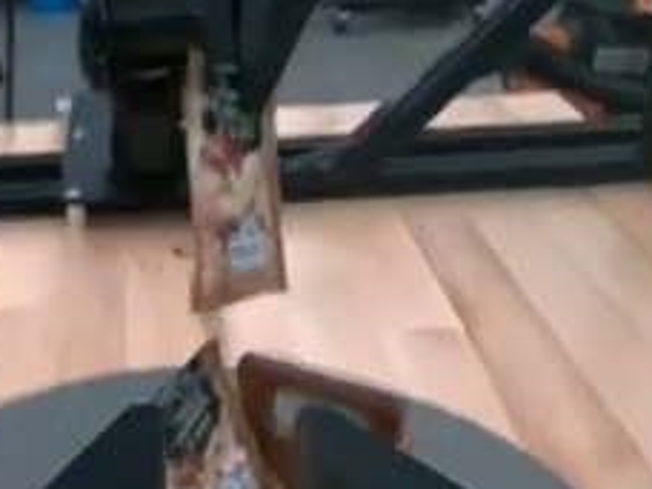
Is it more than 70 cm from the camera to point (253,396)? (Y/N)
N.
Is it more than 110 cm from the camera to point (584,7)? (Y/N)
Y.
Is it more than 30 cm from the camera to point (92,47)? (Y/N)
Y.
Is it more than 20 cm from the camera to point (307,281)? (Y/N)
Y.
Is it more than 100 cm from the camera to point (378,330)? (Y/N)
N.
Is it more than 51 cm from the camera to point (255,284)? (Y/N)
N.
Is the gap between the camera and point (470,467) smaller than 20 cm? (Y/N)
N.
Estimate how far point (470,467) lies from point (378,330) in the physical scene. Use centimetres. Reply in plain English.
roughly 11.5 cm
